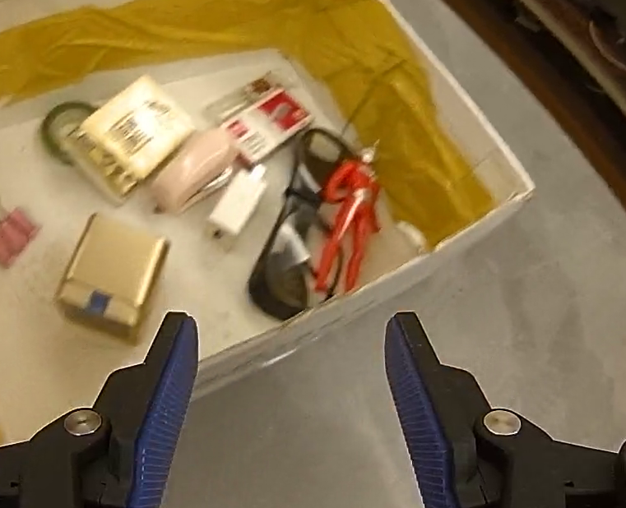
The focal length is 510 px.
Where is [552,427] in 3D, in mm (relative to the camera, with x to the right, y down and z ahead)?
(186, 139, 350)

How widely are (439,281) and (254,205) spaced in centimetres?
15.3

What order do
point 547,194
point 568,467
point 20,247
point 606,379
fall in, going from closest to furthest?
point 568,467 → point 20,247 → point 606,379 → point 547,194

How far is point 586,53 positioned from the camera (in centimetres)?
126.3

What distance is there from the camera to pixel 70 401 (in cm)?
24.8

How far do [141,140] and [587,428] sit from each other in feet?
1.329

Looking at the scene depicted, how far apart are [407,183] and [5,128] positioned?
0.283 metres

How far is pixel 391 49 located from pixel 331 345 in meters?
0.194

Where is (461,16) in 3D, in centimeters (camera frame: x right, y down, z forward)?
(47.1, -71.8, 139.9)

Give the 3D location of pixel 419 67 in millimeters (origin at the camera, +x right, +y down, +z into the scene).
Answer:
(67, -114, 297)

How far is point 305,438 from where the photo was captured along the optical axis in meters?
0.289

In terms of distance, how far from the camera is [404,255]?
0.360 meters

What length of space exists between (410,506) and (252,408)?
0.120 meters

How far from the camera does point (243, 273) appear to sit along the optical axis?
31.7cm

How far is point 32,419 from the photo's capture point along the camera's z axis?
23.6 centimetres

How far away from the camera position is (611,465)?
0.225ft

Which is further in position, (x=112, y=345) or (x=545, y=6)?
(x=545, y=6)

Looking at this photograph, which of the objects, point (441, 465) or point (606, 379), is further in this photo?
point (606, 379)

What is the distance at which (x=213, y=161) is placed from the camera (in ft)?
0.975

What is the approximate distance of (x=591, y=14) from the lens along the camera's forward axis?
1278 mm

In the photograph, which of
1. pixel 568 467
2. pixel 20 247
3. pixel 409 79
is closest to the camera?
pixel 568 467

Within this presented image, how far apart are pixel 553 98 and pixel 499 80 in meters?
1.042

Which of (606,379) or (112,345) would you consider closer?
(112,345)
